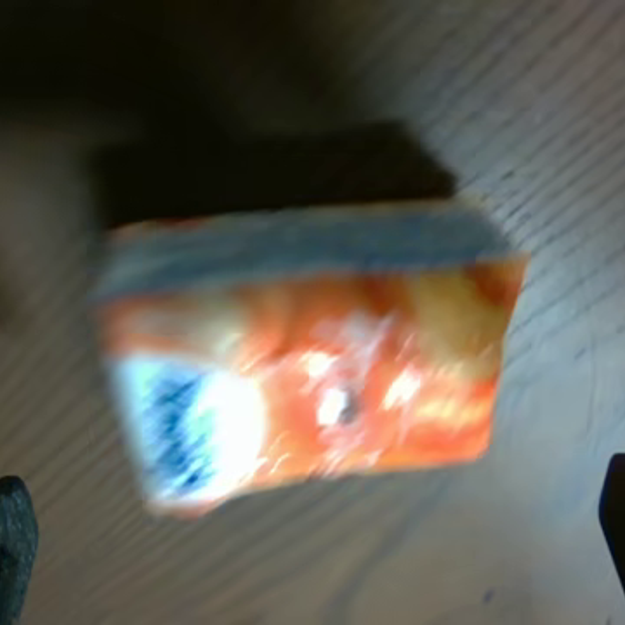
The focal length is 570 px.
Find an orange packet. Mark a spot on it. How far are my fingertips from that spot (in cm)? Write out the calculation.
Where the fingertips would meet: at (302, 517), depth ≈ 9.5 cm
Orange packet: at (302, 323), depth ≈ 9.2 cm
Forward = object depth − fingertip depth = 9.2 − 9.5 = -0.3 cm
Right of the fingertips ≈ 0.0 cm
Down from the fingertips ≈ -3.3 cm
Total distance = √(forward² + right² + down²) = √((-0.3)² + 0.0² + (-3.3)²) = 3.3 cm
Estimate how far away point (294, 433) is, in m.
0.101
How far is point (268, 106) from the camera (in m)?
0.103
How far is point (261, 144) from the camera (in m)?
0.107
